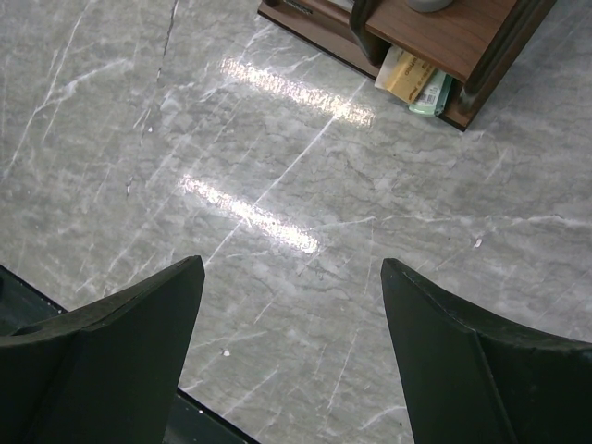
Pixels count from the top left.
### Would you need to slide right to line up with the wooden organiser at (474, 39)? True or false?
True

### What is the distance between the camera and the wooden organiser? No need to be exact.
19 cm

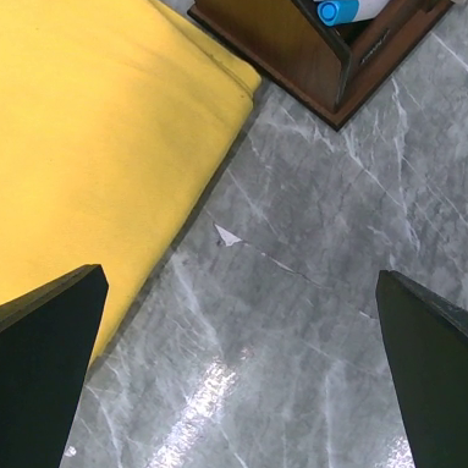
### Would you need to slide right to line up with the blue marker at (340, 11)? True or false?
True

### What is the distance between the camera and the wooden organiser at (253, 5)? No need to be exact.
28 cm

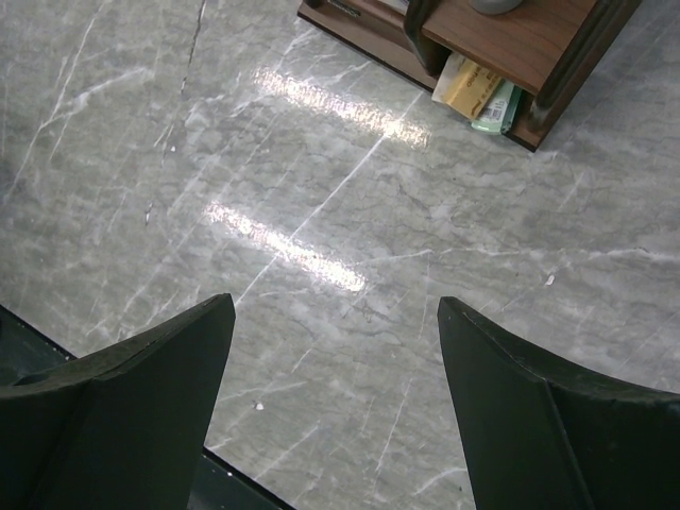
### Would you need to slide right to line up with the wooden organiser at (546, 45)? True or false?
True

### What is the distance between the camera and the wooden organiser? No need to be exact.
19 cm

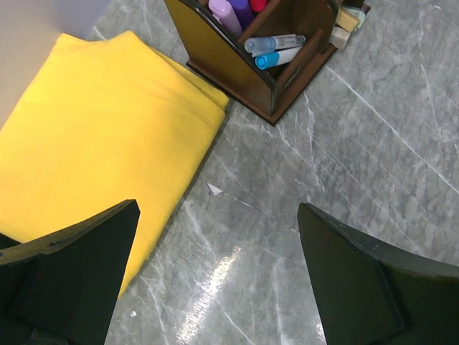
### Would you need to slide right to line up with the yellow cloth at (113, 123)? True or false?
False

### What is the distance between the camera and the pink pen at (222, 10)? No need to be exact.
24 cm

